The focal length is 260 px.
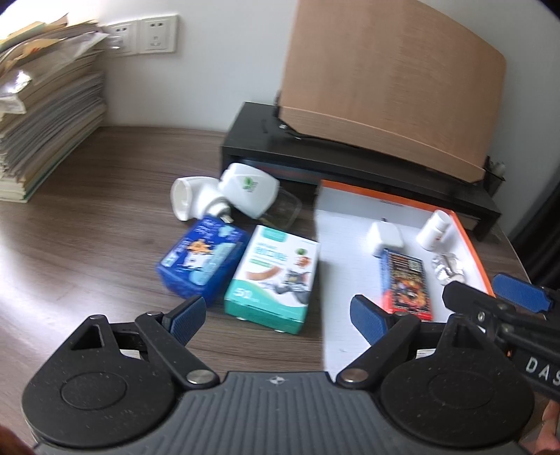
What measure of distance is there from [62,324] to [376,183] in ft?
1.405

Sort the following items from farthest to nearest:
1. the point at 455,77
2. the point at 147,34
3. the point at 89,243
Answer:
the point at 147,34
the point at 455,77
the point at 89,243

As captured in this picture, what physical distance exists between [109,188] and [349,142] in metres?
0.369

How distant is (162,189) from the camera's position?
35.0 cm

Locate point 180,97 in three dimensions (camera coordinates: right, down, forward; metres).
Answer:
(-0.203, -0.293, 0.454)

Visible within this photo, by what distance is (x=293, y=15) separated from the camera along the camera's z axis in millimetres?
338

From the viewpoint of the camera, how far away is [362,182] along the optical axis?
351 mm

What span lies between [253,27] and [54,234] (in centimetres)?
46.8

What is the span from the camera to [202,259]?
0.244 metres

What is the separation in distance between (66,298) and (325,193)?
0.350 m

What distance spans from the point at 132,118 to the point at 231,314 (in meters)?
0.510

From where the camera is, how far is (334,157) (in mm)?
336

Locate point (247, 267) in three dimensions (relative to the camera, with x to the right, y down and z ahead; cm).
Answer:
(-3.0, 2.7, 24.9)

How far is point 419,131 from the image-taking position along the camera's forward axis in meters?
0.350

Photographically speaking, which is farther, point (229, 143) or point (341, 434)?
point (229, 143)

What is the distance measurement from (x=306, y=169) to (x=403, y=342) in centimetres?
30.9

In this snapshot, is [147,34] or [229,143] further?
[147,34]

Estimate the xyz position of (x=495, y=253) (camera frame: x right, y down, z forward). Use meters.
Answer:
(0.435, 0.029, 0.391)

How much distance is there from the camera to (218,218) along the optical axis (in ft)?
0.940

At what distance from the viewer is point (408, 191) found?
35.3 centimetres

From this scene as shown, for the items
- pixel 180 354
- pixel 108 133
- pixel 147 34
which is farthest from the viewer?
pixel 108 133

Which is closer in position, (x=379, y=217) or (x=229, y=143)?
(x=229, y=143)

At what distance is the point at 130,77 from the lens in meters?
0.410
